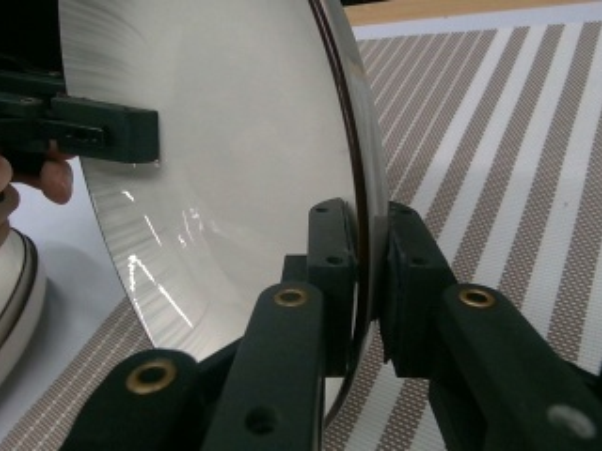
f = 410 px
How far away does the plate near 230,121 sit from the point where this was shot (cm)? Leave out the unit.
16.2

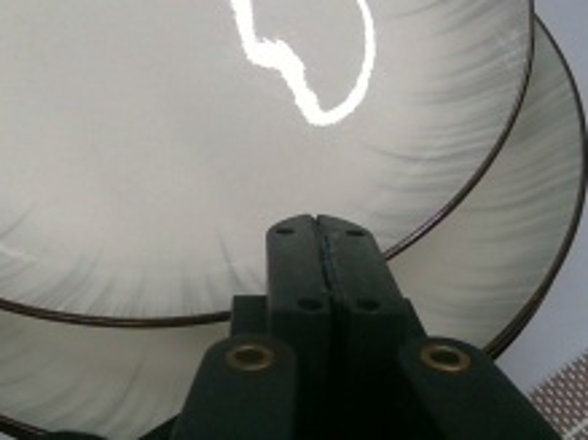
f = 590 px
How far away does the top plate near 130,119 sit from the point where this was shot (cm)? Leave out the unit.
16.3

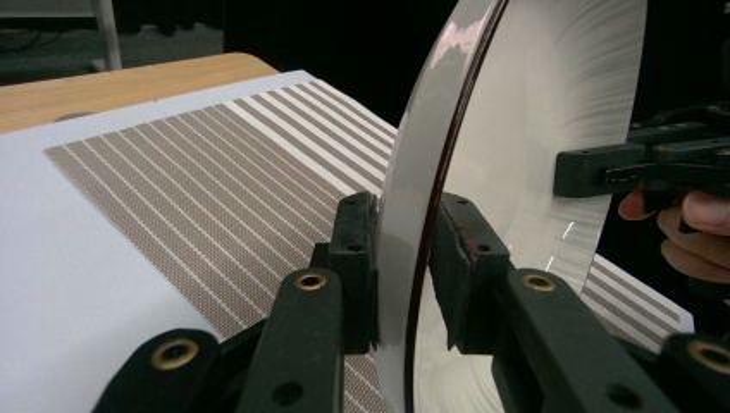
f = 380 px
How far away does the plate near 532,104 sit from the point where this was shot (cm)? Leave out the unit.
16.9

